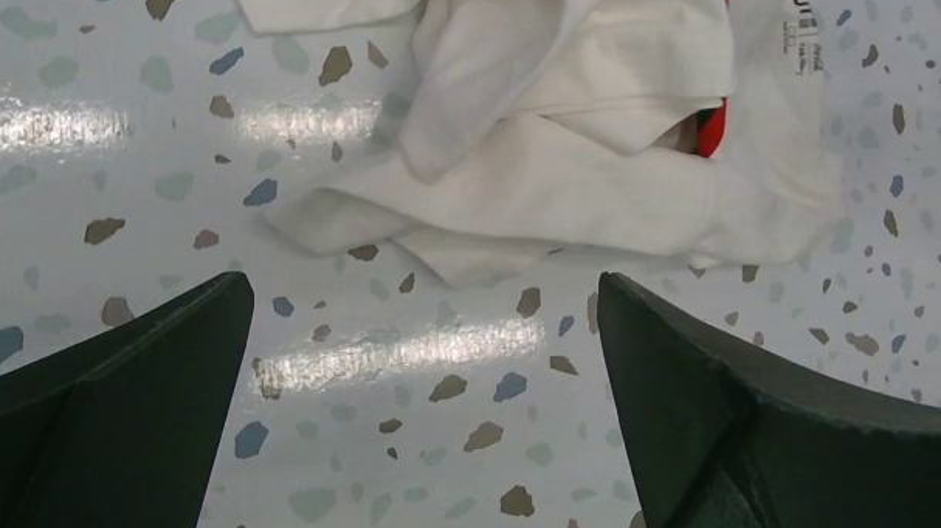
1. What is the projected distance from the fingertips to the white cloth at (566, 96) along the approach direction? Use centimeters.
The white cloth at (566, 96) is 11.1 centimeters ahead.
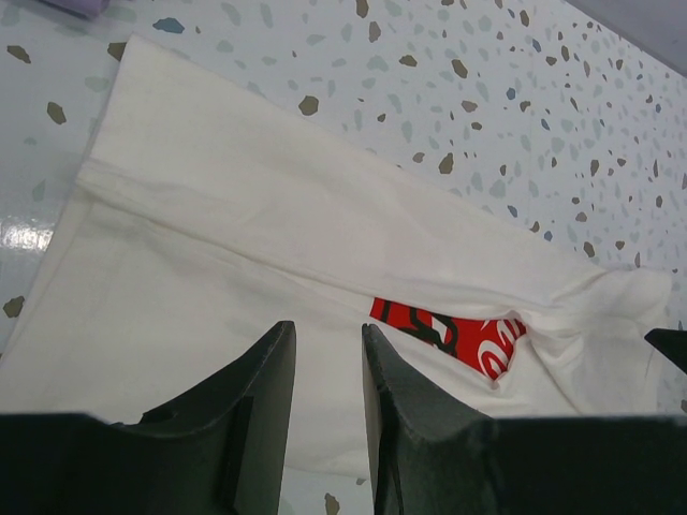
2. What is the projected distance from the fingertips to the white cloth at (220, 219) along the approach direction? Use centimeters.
The white cloth at (220, 219) is 13.5 centimeters ahead.
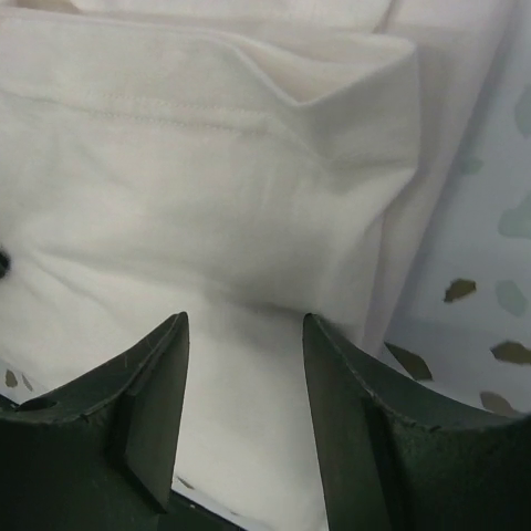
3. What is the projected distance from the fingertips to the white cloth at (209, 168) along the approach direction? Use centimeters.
The white cloth at (209, 168) is 3.9 centimeters ahead.
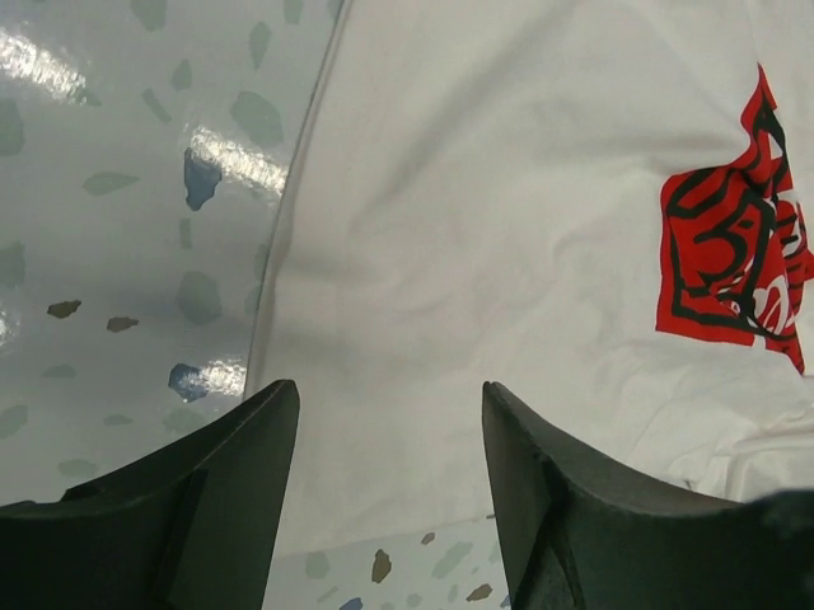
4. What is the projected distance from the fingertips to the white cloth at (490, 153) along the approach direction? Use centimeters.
The white cloth at (490, 153) is 12.1 centimeters ahead.
